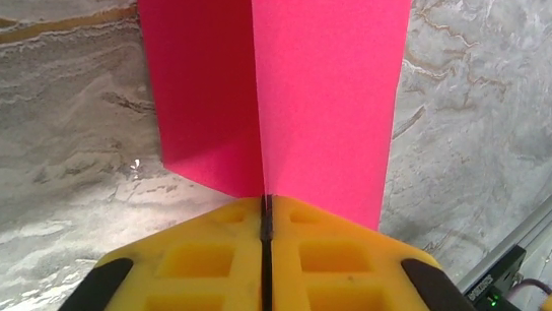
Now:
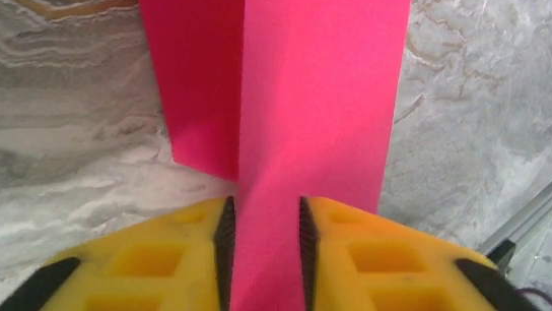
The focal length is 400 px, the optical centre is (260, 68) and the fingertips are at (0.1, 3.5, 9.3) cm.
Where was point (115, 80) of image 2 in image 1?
[55, 115]
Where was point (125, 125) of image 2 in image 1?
[72, 164]
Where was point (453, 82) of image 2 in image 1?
[456, 91]
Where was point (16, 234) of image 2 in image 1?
out of view
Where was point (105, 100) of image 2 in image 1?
[44, 137]
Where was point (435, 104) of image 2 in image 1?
[437, 115]
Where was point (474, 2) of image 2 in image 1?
[478, 5]
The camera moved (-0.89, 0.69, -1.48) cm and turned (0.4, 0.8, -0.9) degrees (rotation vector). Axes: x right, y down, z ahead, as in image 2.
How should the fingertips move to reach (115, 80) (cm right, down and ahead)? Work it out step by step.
Same point in image 1: (55, 115)
Lens distortion: small
With the camera's turn undone = (55, 115) rotated by (-0.4, -0.8, 0.9) degrees = (47, 115)
Shift in x = 47 - 115 = -68 px
Pixels from centre = 47 - 260 = -213 px
Depth = (focal length · move right - pixels from centre · move ahead) / shift = (400 · (-0.89) - (-213) · (-1.48)) / (-68) = (-356 - 315.24) / (-68) = -671.24 / (-68) = 9.9 cm
Right of the camera = (x - centre x) · depth / focal length = (115 - 260) · 9.9 / 400 = -3.6 cm
Down from the camera = (y - centre y) · depth / focal length = (80 - 68) · 9.9 / 400 = 0.3 cm
Offset = (right, down, depth) - fingertips = (-3.6, 0.3, 9.9) - (0.1, 3.5, 9.3) = (-3.7, -3.2, 0.6) cm
Is that point where the fingertips would close? no
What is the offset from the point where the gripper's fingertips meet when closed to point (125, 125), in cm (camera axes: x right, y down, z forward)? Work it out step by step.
Same point in image 1: (72, 164)
Lens distortion: small
With the camera's turn undone = (72, 164) rotated by (-0.4, -0.8, 0.9) degrees = (63, 165)
Shift in x = 63 - 125 = -62 px
Pixels from centre = 63 - 260 = -197 px
Depth = (focal length · move right - pixels from centre · move ahead) / shift = (400 · (-0.89) - (-197) · (-1.48)) / (-62) = (-356 - 291.56) / (-62) = -647.56 / (-62) = 10.4 cm
Right of the camera = (x - centre x) · depth / focal length = (125 - 260) · 10.4 / 400 = -3.5 cm
Down from the camera = (y - centre y) · depth / focal length = (125 - 68) · 10.4 / 400 = 1.5 cm
Offset = (right, down, depth) - fingertips = (-3.5, 1.5, 10.4) - (0.1, 3.5, 9.3) = (-3.6, -2.0, 1.1) cm
Is that point where the fingertips would close? no
